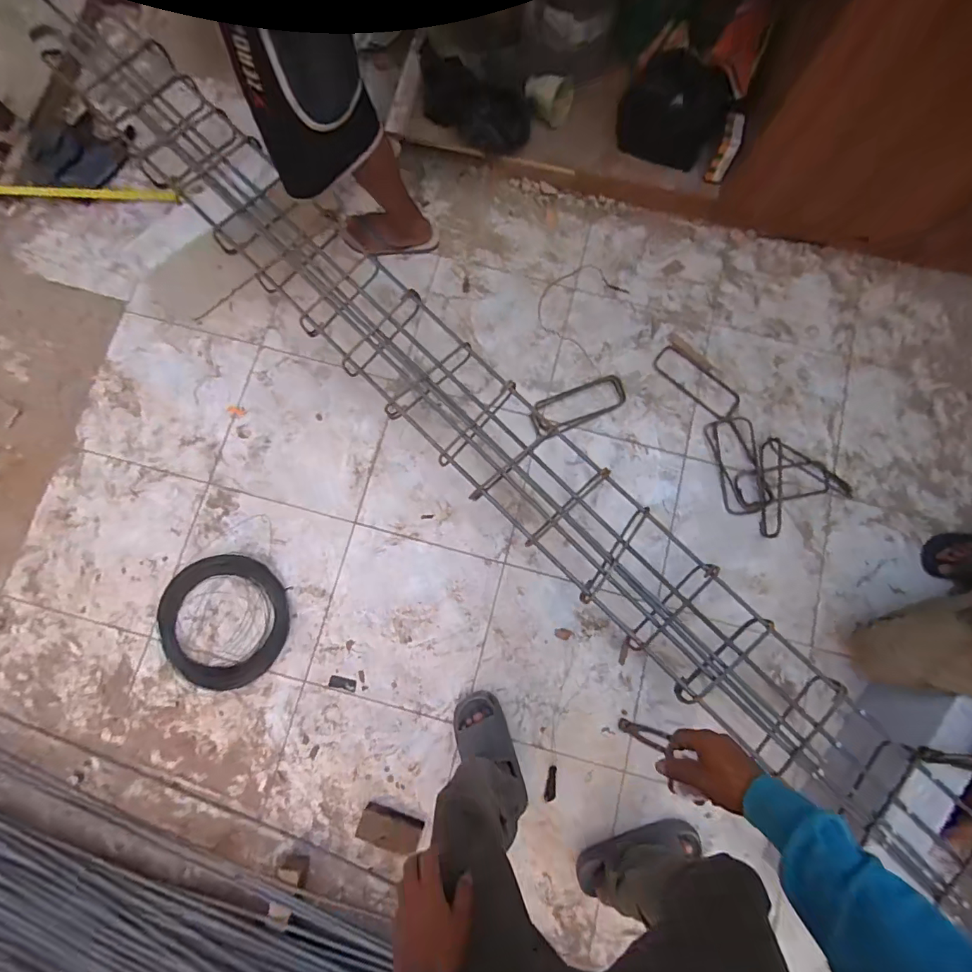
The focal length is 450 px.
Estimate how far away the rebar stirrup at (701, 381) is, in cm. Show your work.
Edge pixels: (659, 352), (737, 414)
Actual size ≈ 27.7 cm
Size in the image = sqrt((737 - 659)^2 + (414 - 352)^2) = 100 px
Depth = focal length * actual size / size in the image = 450 * 27.7 / 100 = 124.7 cm
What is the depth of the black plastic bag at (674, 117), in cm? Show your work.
Edge pixels: (695, 54), (635, 157)
Actual size ≈ 32.3 cm
Size in the image = sqrt((695 - 635)^2 + (157 - 54)^2) = 119 px
Depth = focal length * actual size / size in the image = 450 * 32.3 / 119 = 122.1 cm
